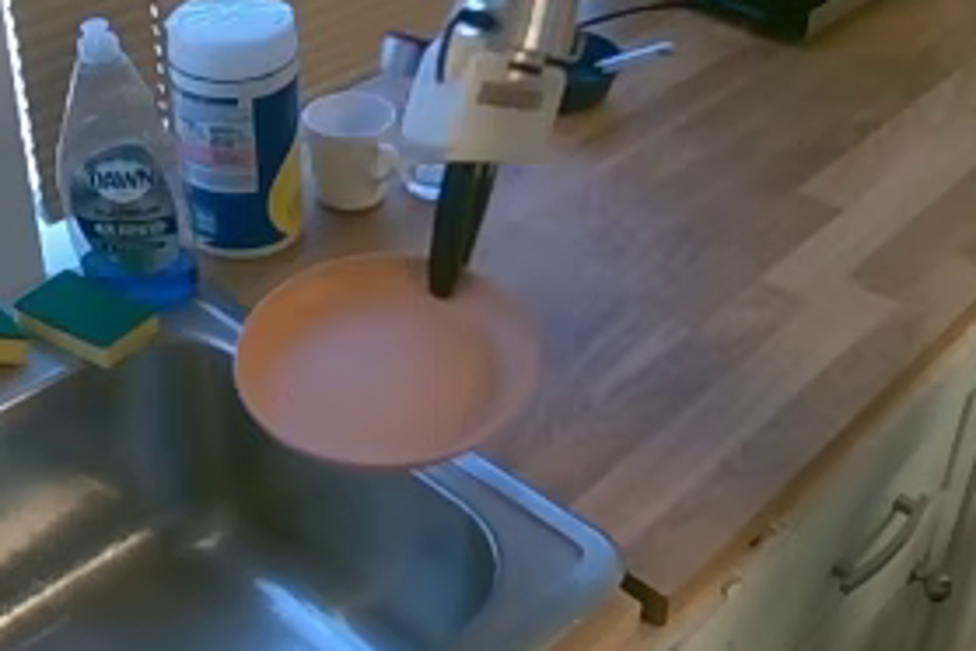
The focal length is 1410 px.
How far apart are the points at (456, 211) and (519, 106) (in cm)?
8.6
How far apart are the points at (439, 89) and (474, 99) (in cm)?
2.9
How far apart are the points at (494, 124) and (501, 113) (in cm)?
1.2
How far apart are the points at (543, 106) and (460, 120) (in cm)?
15.7
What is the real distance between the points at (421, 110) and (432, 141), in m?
0.02
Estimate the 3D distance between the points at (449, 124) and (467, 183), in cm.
9.0
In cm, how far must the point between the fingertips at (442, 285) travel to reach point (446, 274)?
1.3
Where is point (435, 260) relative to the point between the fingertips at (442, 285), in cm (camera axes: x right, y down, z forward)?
-0.5, -1.8, -0.8
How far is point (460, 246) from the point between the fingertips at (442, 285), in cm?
3.6
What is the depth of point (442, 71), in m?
0.89
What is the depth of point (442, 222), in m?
0.98
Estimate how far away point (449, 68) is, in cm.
88.6
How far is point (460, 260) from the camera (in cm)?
97.5
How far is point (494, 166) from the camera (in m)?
0.99
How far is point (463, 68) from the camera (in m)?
0.88
